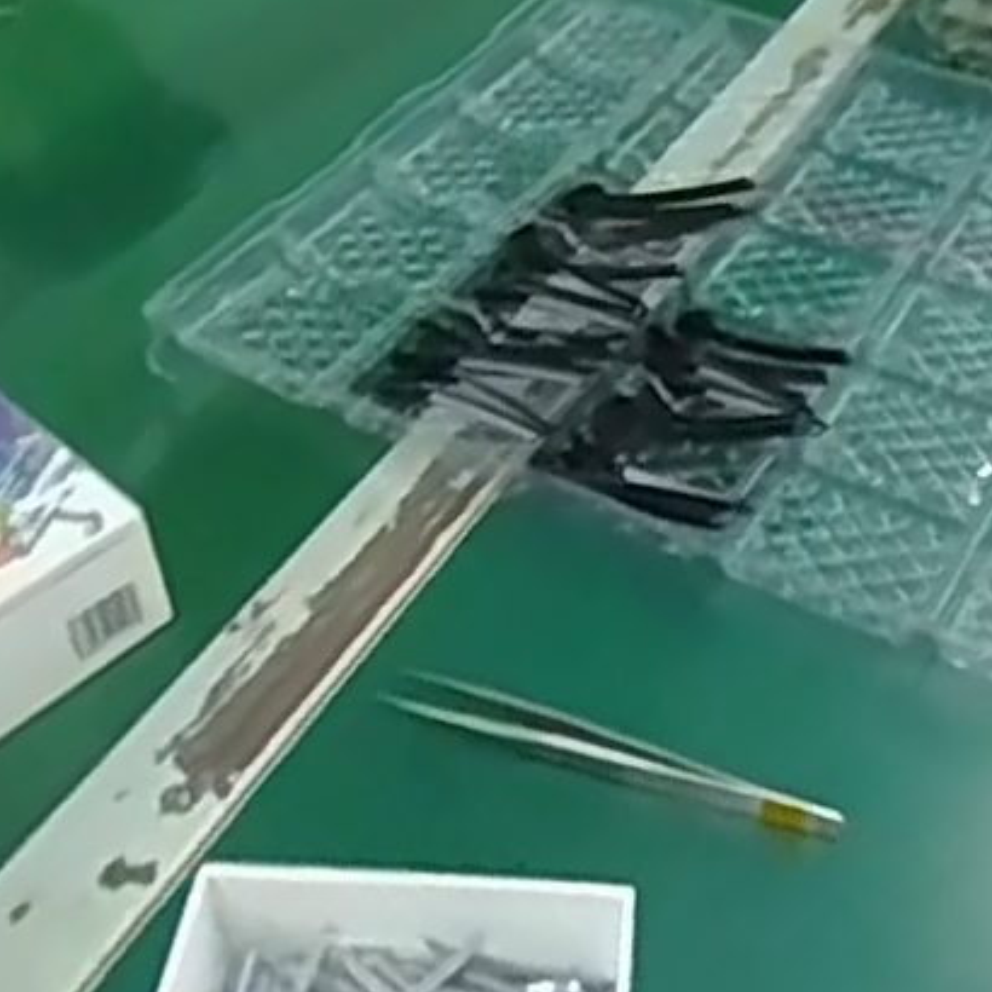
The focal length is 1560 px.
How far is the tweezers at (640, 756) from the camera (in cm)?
42.3
